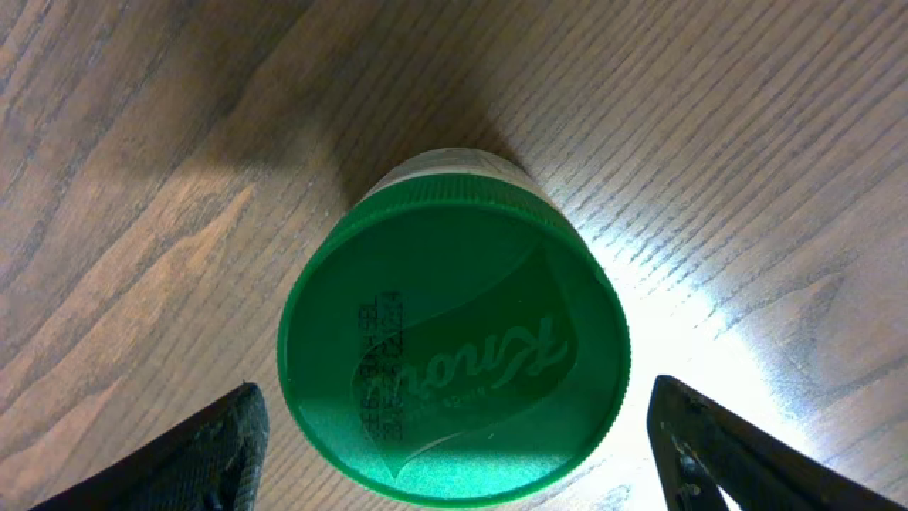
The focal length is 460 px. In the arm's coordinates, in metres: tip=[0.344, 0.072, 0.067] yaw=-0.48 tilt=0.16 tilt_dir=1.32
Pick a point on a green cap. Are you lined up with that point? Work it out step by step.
Green cap: pixel (456, 347)
Where the gripper would land: (448, 422)
Error right in the picture ≈ 0.001 m
Error up in the picture ≈ 0.019 m
Picture right, in the arm's axes = (cos(yaw), sin(yaw)) = (cos(-0.48), sin(-0.48)) = (0.887, -0.462)
Picture up, in the arm's axes = (-sin(yaw), cos(yaw)) = (0.462, 0.887)
Move = error right · picture right + error up · picture up = 0.001 · (0.887, -0.462) + 0.019 · (0.462, 0.887) = (0.010, 0.016) m
New position = tip + move = (0.344, 0.072) + (0.010, 0.016) = (0.354, 0.088) m
Distance to move = √(0.010² + 0.016²) = 0.019 m
Lined up (within 0.02 m)? 0.019 < 0.02, so yes
